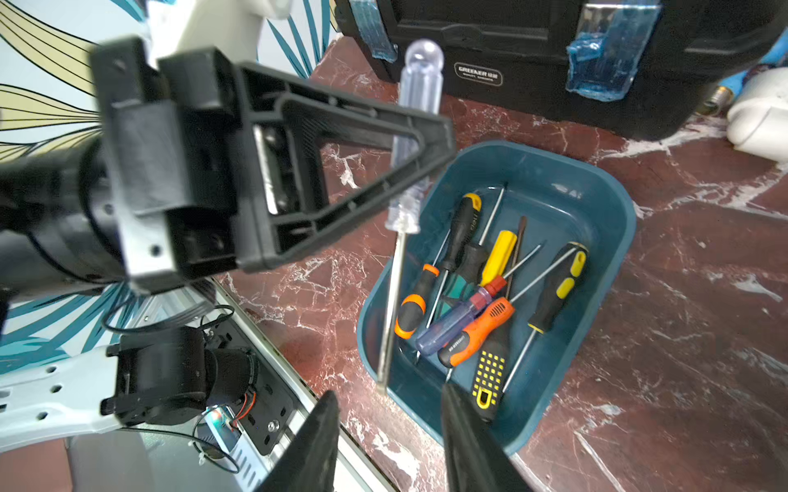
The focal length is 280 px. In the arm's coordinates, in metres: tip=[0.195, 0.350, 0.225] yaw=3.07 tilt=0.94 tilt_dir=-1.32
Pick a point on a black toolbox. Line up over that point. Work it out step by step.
Black toolbox: pixel (507, 39)
Where the gripper would land: (470, 382)
Error right in the image ≈ 0.076 m
Error up in the image ≈ 0.268 m
Image right, in the arm's axes = (cos(yaw), sin(yaw)) = (cos(3.07), sin(3.07)) = (-0.997, 0.072)
Image up, in the arm's axes = (-sin(yaw), cos(yaw)) = (-0.072, -0.997)
Move = error right * image right + error up * image up = 0.076 * (-0.997, 0.072) + 0.268 * (-0.072, -0.997) = (-0.095, -0.262) m
Goal = tip + move = (0.195, 0.350) + (-0.095, -0.262) = (0.100, 0.088) m
Length of the move = sqrt((-0.095)^2 + (-0.262)^2) = 0.279 m
Lined up before moving (within 0.02 m)? 0.279 >= 0.02, so no
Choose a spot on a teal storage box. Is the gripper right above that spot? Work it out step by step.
Teal storage box: pixel (573, 200)
Where the gripper would land: (470, 382)
Error right in the image ≈ 0.114 m
Error up in the image ≈ 0.152 m
Image right, in the arm's axes = (cos(yaw), sin(yaw)) = (cos(3.07), sin(3.07)) = (-0.997, 0.072)
Image up, in the arm's axes = (-sin(yaw), cos(yaw)) = (-0.072, -0.997)
Move = error right * image right + error up * image up = 0.114 * (-0.997, 0.072) + 0.152 * (-0.072, -0.997) = (-0.125, -0.143) m
Goal = tip + move = (0.195, 0.350) + (-0.125, -0.143) = (0.070, 0.207) m
Length of the move = sqrt((-0.125)^2 + (-0.143)^2) = 0.190 m
Lined up (within 0.02 m)? 0.190 >= 0.02, so no
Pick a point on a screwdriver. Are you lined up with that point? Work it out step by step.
Screwdriver: pixel (450, 325)
Where the gripper would land: (470, 382)
Error right in the image ≈ -0.010 m
Error up in the image ≈ 0.045 m
Image right, in the arm's axes = (cos(yaw), sin(yaw)) = (cos(3.07), sin(3.07)) = (-0.997, 0.072)
Image up, in the arm's axes = (-sin(yaw), cos(yaw)) = (-0.072, -0.997)
Move = error right * image right + error up * image up = -0.010 * (-0.997, 0.072) + 0.045 * (-0.072, -0.997) = (0.007, -0.046) m
Goal = tip + move = (0.195, 0.350) + (0.007, -0.046) = (0.202, 0.304) m
Length of the move = sqrt(0.007^2 + (-0.046)^2) = 0.047 m
Lined up (within 0.02 m)? 0.047 >= 0.02, so no
